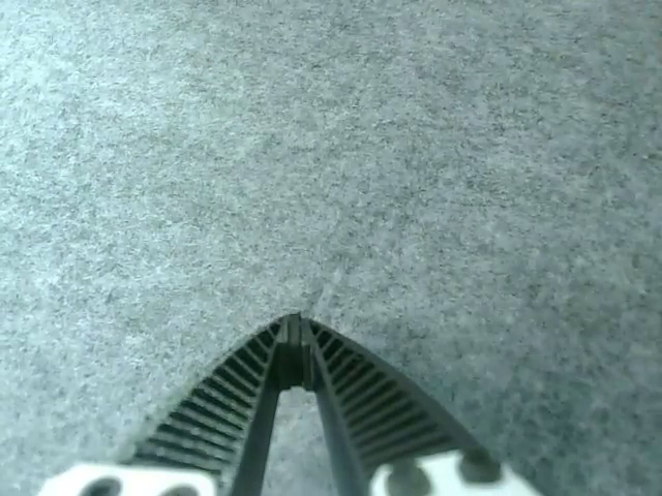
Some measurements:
**How far does the camera sit from the surface at column 251, row 62? Use cm. Roughly is fine. Leave out the unit.**
26

**Between the surface at column 579, row 444 and the surface at column 581, row 187, which is at greater depth?**
surface at column 581, row 187

**closer to camera: the surface at column 22, row 476 or the surface at column 115, row 225?**
surface at column 22, row 476

**Where along the depth axis is the surface at column 317, row 197, counting from the camera? Use cm. Roughly is fine. Leave out the unit.**
21

**From where this photo was taken, how far away is the surface at column 361, row 320? Use cm. Roughly is fine. Leave out the unit.**
18

**What's the 3D distance the surface at column 115, row 225 to the surface at column 22, row 476? Use cm. Roughly is fine. Leave out the unit.**
10

